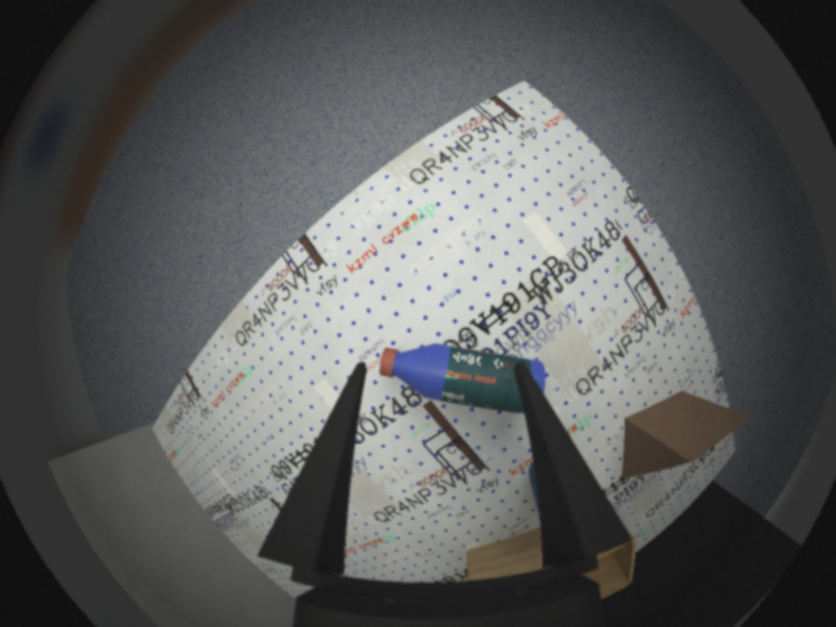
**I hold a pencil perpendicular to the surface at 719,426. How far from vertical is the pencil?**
about 90 deg

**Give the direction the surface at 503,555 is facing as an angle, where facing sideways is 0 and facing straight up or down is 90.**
about 0 deg

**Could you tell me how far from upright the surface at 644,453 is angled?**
about 0 deg

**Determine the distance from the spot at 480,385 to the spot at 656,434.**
about 23 centimeters

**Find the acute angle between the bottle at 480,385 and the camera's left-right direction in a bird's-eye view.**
about 10 deg

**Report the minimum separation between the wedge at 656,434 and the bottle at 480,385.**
about 16 centimeters

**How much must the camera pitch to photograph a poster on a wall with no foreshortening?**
about 83 deg

